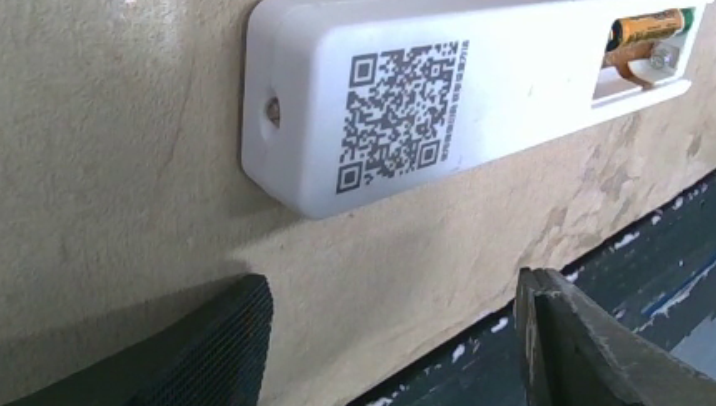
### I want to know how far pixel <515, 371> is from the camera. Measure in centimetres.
roughly 26.0 cm

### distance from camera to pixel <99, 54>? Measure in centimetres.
roughly 10.9 cm

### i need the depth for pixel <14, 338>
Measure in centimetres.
roughly 12.2 cm

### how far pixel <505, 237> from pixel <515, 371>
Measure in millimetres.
roughly 68 mm

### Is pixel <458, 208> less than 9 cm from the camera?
nope

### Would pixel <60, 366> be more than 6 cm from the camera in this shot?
yep

